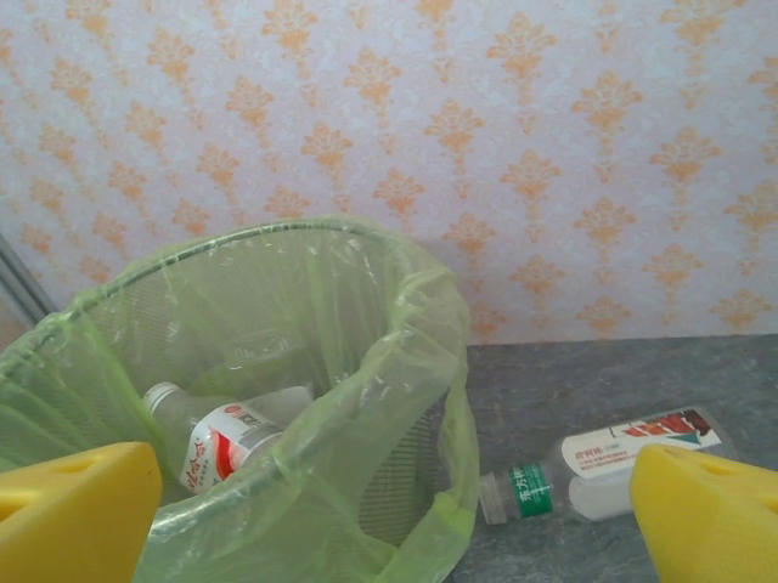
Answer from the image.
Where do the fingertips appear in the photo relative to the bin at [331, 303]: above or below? below
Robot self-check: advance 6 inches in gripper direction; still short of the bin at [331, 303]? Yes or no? yes
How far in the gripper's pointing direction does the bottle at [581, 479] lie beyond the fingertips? about 8.0 inches
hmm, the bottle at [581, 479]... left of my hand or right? right
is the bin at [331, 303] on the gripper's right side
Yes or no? no
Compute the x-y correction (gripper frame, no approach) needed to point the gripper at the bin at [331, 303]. left 2.0 inches / down 4.3 inches
